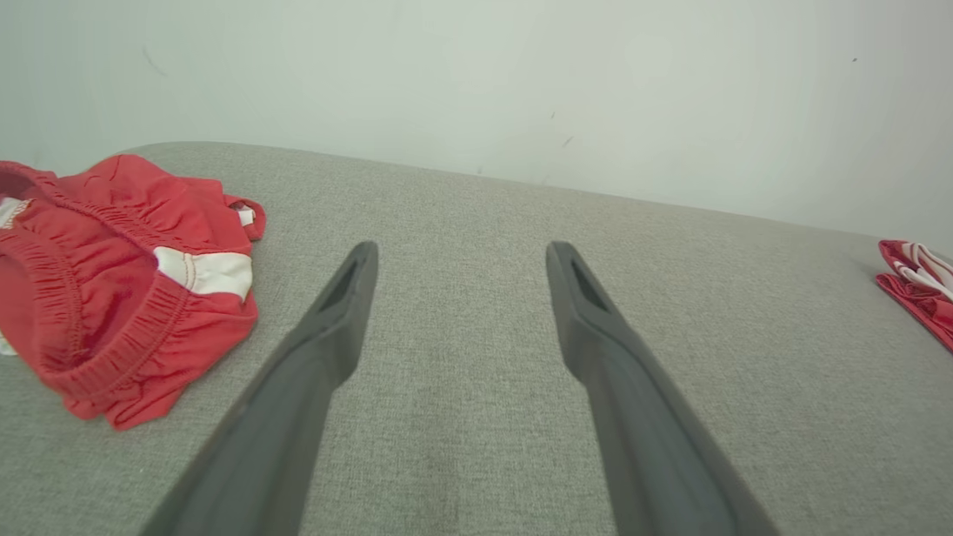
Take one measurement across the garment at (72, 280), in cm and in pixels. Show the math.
Actual size ≈ 12.2 cm
Opposite edges: (10, 354), (165, 172)
Apparent size = √((165 - 10)² + (354 - 172)²) = 239 px
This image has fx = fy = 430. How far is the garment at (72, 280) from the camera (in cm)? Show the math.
Distance from the camera = focal length × actual size / apparent size = 430 × 12.2 / 239 = 21.9 cm
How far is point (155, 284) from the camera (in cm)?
18.7
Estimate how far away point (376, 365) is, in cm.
21.2
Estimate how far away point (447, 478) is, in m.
0.175
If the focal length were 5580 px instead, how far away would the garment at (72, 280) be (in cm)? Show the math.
Distance from the camera = focal length × actual size / apparent size = 5580 × 12.2 / 239 = 284.8 cm
